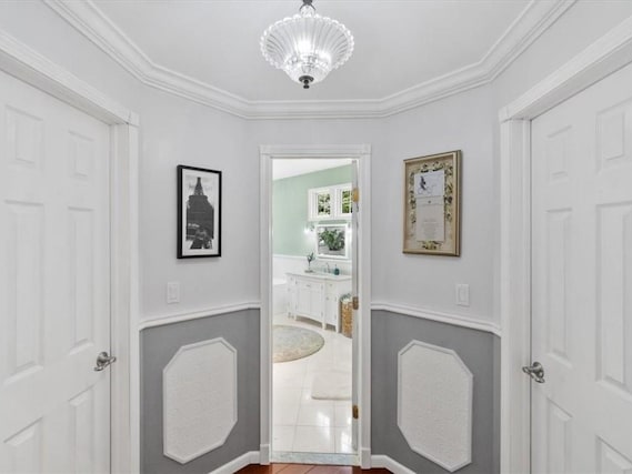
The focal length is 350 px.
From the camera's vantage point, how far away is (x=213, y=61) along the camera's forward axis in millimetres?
1795

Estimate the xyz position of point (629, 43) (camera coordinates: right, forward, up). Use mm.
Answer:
(883, 966, 544)

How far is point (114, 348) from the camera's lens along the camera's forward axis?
170 centimetres

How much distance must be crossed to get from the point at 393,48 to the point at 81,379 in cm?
208

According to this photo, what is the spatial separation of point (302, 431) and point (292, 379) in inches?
39.2

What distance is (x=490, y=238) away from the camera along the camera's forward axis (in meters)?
1.79

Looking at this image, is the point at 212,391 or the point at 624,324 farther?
the point at 212,391

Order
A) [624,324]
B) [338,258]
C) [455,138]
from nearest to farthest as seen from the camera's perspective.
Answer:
[624,324]
[455,138]
[338,258]

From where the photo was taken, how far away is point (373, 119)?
2288 mm

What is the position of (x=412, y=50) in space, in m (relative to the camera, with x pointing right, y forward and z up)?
(0.47, 1.67, 0.90)

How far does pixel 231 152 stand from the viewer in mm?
2257

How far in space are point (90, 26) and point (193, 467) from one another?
2328mm

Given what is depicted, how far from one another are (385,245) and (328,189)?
3658mm

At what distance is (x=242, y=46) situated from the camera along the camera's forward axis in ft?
5.41

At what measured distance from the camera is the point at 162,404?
1.94 meters

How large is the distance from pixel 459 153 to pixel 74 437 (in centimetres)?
231

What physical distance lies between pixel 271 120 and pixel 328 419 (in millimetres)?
2433

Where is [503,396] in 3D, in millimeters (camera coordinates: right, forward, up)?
(906, 1659, -772)

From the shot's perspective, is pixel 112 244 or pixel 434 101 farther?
pixel 434 101

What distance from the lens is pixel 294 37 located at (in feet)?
3.79

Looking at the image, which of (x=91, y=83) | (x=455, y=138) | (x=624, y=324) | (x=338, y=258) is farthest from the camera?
(x=338, y=258)

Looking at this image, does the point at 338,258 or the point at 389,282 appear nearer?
the point at 389,282

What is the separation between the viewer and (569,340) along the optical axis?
1.33 meters
